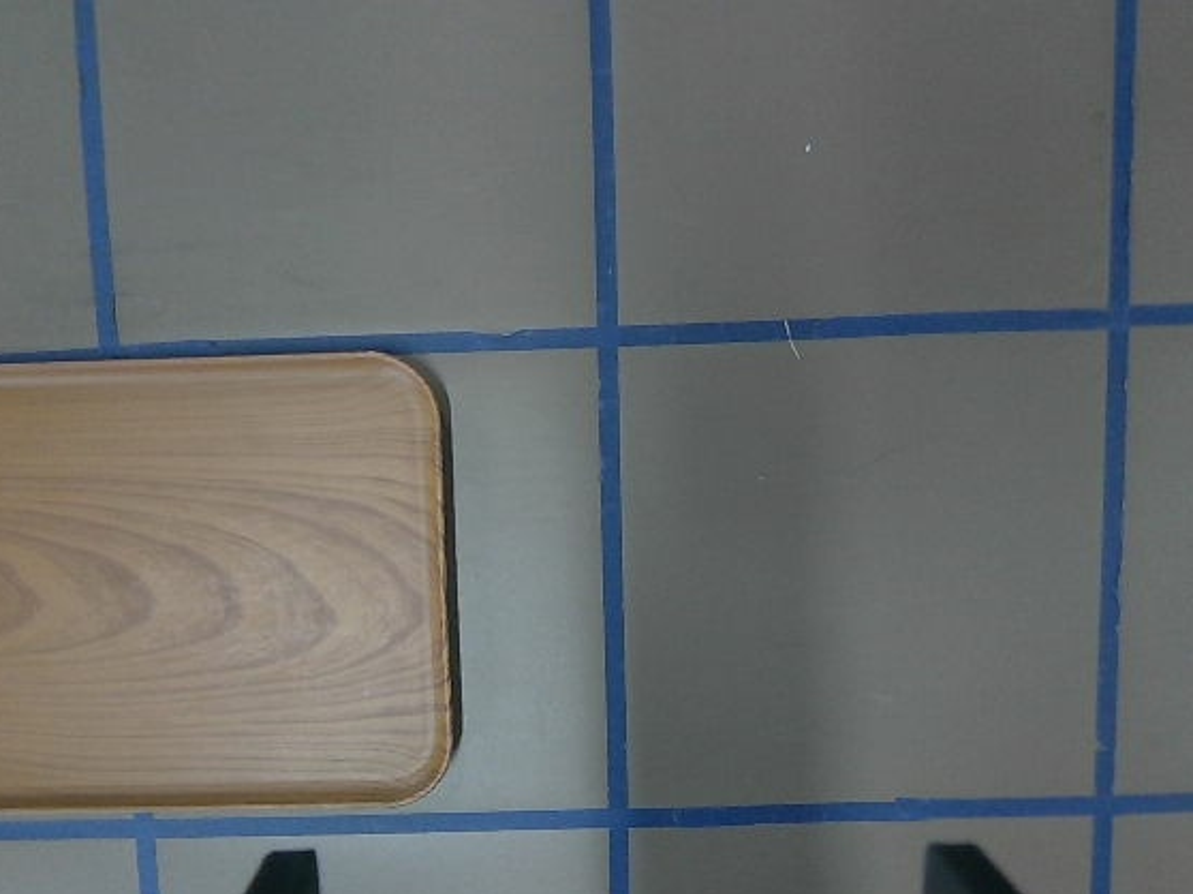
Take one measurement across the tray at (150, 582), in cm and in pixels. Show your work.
Physical span ≈ 22.5 cm
Opposite edges: (144, 363), (151, 805)
Span in pixels = √((151 − 144)² + (805 − 363)²) = 442 px
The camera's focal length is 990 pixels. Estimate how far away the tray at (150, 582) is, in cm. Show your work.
Depth = focal length × physical span / span in pixels = 990 × 22.5 / 442 = 50.4 cm
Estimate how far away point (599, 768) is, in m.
0.501
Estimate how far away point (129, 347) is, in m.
0.485
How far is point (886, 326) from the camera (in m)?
0.474
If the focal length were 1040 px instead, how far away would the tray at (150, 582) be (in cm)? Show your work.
Depth = focal length × physical span / span in pixels = 1040 × 22.5 / 442 = 52.9 cm
